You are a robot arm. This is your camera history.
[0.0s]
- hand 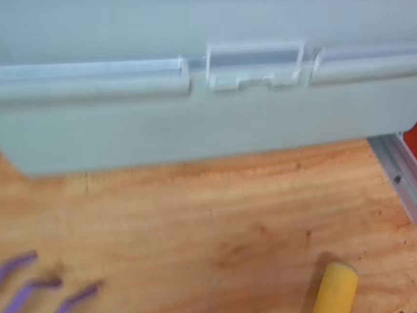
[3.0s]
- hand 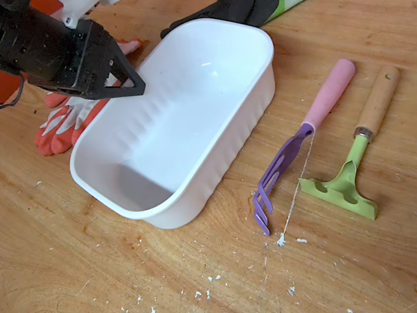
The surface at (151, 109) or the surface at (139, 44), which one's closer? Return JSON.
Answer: {"value": "surface at (151, 109)"}
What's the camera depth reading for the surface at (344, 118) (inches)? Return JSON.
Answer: {"value_in": 13.7}
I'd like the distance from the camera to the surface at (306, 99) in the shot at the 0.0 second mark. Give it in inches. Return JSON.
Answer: {"value_in": 10.5}
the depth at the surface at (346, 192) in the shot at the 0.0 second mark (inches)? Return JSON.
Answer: {"value_in": 11.9}
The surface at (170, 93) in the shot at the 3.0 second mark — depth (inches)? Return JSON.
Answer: {"value_in": 17.9}
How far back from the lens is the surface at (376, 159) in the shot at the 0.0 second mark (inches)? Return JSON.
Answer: {"value_in": 12.7}
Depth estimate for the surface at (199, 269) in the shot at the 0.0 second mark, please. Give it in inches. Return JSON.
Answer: {"value_in": 10.4}
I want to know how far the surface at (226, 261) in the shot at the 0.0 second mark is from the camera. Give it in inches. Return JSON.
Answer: {"value_in": 10.5}
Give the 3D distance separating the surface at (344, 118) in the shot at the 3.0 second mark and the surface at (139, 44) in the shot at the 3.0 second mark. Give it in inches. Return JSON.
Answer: {"value_in": 14.3}
